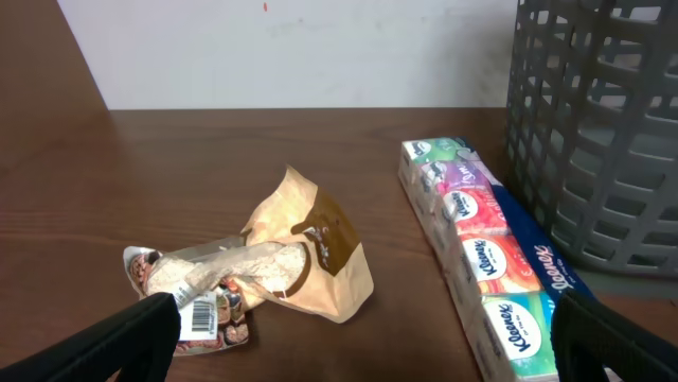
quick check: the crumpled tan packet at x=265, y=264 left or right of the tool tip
left
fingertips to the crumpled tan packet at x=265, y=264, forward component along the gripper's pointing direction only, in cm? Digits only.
15.1
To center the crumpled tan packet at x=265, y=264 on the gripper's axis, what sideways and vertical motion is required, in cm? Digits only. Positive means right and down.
-6.0, 10.2
